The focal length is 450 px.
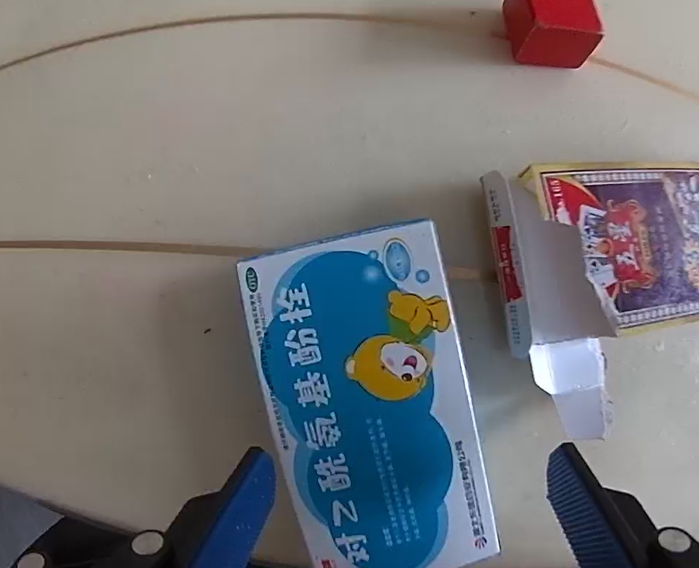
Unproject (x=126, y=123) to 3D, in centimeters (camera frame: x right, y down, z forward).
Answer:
(-9.4, -6.8, 16.4)

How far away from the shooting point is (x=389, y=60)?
6.18 inches

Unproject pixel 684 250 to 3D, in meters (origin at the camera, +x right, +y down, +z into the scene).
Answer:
(0.114, -0.015, 0.123)

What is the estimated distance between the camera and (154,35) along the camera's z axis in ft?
0.545

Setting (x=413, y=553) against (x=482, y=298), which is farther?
(x=482, y=298)

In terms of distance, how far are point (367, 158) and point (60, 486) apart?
19.0 centimetres

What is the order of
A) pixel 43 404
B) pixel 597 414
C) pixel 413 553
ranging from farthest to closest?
pixel 43 404
pixel 597 414
pixel 413 553

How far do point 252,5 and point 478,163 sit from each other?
11.8 centimetres

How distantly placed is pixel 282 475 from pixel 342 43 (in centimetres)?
16.3

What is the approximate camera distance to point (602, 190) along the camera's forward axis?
0.127 metres

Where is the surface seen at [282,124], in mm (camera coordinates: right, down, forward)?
(-26, -59, 158)

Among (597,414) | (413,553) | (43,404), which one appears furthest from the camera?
(43,404)

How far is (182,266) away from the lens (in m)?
0.157

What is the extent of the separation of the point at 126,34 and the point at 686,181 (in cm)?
24.1

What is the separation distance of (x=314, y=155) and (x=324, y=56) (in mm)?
42

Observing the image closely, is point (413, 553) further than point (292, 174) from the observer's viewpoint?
No

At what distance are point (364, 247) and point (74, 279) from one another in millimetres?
122

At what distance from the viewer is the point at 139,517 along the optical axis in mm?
153

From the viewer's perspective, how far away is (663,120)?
0.148 metres

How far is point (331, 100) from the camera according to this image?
0.157 metres

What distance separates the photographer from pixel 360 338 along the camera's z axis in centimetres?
12.9

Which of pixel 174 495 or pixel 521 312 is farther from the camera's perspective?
pixel 174 495

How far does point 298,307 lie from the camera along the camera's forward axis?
13.1 centimetres
